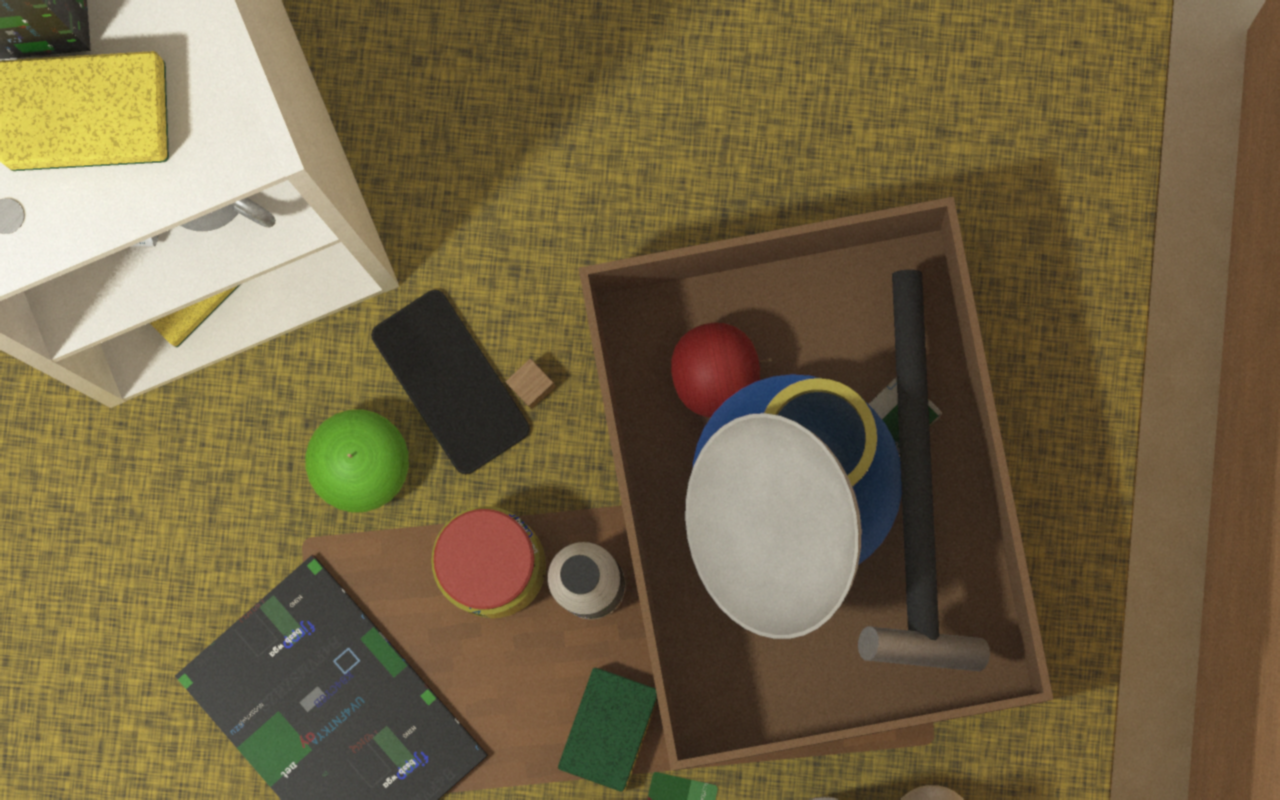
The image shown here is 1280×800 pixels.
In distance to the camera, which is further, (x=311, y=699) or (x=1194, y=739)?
(x=1194, y=739)

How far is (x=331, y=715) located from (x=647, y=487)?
316 mm

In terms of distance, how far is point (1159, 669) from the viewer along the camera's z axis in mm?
3282

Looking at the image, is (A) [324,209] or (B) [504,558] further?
(B) [504,558]

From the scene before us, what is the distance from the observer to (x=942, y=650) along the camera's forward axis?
8.441ft

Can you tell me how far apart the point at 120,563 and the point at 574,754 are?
40.8 cm

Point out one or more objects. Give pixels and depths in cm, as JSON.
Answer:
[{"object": "book", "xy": [327, 700], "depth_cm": 266.7}, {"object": "sponge", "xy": [608, 729], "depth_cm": 263.8}]

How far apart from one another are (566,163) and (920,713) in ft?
1.761

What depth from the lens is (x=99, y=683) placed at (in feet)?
8.825

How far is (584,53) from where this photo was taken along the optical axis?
8.956 ft

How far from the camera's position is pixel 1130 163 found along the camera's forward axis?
106.25 inches

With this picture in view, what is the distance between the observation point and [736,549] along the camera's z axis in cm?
259.2

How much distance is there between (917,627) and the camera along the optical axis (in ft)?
8.443

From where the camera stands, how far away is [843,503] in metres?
2.522

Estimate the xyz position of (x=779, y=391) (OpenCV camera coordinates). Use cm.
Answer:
(11.2, -0.7, 263.2)

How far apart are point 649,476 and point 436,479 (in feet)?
0.574

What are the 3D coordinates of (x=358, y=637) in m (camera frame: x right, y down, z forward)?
(-0.229, 0.193, 2.671)

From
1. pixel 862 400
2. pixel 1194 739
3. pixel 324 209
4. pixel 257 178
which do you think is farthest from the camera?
pixel 1194 739
